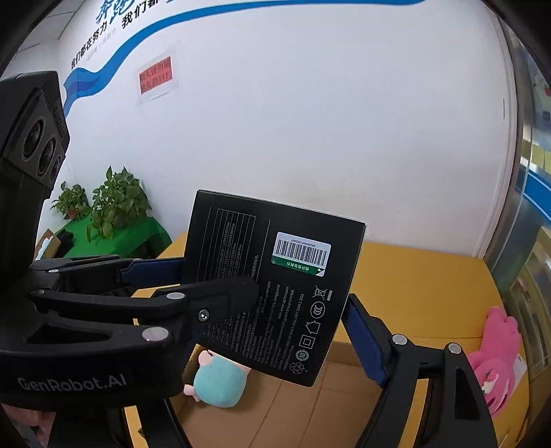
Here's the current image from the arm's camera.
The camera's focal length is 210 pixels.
Tell me how far into the scene the cardboard box at (310,410) sits, measured from the camera. [inches] Roughly is fine. Answer in a sentence.

In camera coordinates, the cardboard box at (310,410) has a depth of 12 inches.

Which is more close to camera, the surface at (176,208) or the surface at (388,195)? Answer in a sentence.

Checking the surface at (176,208) against the surface at (388,195), the one with less depth is the surface at (388,195).

How far away does the surface at (289,153) sit from the point where this was shot in inches? Roughly is fine. Answer in a sentence.

The scene depth at the surface at (289,153) is 28 inches.

How much more distant than the surface at (294,109) is the surface at (170,234) in inches? Roughly is fine. Answer in a sentence.

The surface at (170,234) is farther from the camera than the surface at (294,109) by 23 inches.

Looking at this photo, what's the depth of the surface at (361,156) in inches? Roughly is fine. Answer in a sentence.

The camera is separated from the surface at (361,156) by 24 inches.

How far off is the surface at (141,79) from whoever took this picture in inches? Roughly is fine. Answer in a sentence.

In camera coordinates, the surface at (141,79) has a depth of 27 inches.

Q: distance between the surface at (170,234) and the cardboard box at (310,410) in inches? Roughly is fine. Answer in a sentence.

Measured in 3D, the distance from the surface at (170,234) to the cardboard box at (310,410) is 47 inches.

